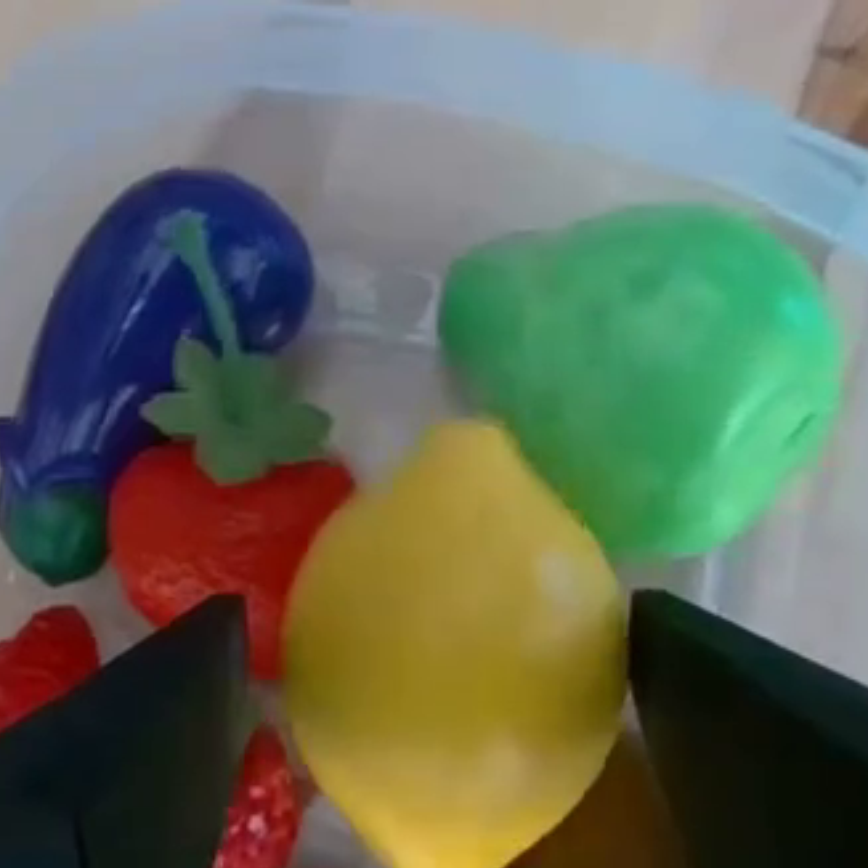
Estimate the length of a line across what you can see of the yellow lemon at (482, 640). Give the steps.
Actual size ≈ 4.2 cm
Endpoints: (316, 781), (598, 542)
Apparent size = √((598 − 316)² + (781 − 542)²) = 370 px
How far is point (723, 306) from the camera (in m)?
0.10
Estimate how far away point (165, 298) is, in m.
0.12
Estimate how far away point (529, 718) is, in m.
0.09
